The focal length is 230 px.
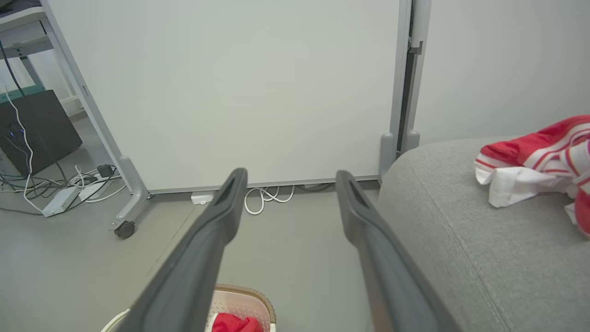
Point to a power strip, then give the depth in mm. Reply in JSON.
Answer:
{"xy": [59, 198], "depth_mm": 1061}

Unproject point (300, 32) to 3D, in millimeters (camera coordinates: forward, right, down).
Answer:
(587, 23, -350)

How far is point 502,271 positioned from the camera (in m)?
0.200

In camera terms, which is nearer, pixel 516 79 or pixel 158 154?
pixel 516 79

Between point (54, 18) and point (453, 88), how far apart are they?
3.854 feet

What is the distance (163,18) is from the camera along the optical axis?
1.945ft

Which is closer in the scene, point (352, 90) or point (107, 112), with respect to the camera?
point (352, 90)

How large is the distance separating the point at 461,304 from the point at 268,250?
54.1 centimetres

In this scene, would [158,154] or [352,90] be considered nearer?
[352,90]

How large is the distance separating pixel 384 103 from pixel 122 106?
843mm

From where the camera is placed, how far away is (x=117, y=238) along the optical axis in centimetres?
81.1

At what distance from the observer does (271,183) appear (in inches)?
33.60

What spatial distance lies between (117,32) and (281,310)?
867mm

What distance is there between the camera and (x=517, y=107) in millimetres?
634

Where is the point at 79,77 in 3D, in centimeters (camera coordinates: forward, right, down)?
(69.8, -68.8, -28.5)

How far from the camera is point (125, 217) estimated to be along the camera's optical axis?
0.806m

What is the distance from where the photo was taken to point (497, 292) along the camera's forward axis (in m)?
0.191

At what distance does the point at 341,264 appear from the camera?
2.005 ft
